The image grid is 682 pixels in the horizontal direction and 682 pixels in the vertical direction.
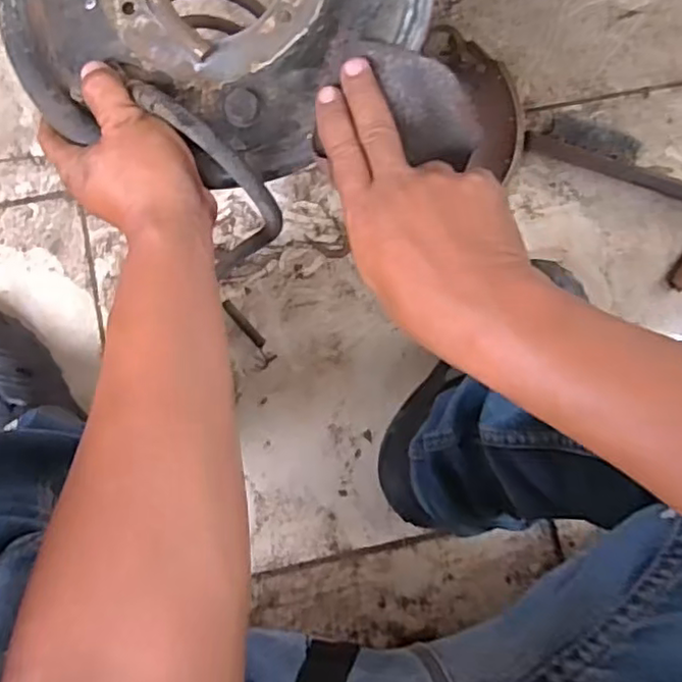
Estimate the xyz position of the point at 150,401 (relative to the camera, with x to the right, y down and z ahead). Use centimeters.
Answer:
(-8.6, 2.4, 29.3)

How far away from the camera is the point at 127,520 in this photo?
0.264 m

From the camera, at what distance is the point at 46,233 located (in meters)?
0.632

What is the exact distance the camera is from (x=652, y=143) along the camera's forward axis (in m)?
0.772

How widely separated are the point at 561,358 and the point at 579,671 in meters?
0.156

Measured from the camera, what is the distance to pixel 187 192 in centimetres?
34.1

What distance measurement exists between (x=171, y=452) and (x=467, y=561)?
51.3 centimetres

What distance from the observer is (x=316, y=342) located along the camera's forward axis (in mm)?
700

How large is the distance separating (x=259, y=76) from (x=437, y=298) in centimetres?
17.7

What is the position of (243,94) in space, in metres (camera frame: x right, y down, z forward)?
(-0.058, -0.149, 0.369)

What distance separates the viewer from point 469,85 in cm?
69.1

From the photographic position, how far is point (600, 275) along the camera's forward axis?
75.2 cm

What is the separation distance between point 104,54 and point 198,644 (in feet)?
1.044

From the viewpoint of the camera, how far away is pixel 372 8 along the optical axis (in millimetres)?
393

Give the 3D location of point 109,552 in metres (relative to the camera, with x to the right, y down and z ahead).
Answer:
(-0.089, 0.076, 0.257)

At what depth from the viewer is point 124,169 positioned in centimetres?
33.7

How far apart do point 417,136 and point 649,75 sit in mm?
506

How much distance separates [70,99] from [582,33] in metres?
0.613
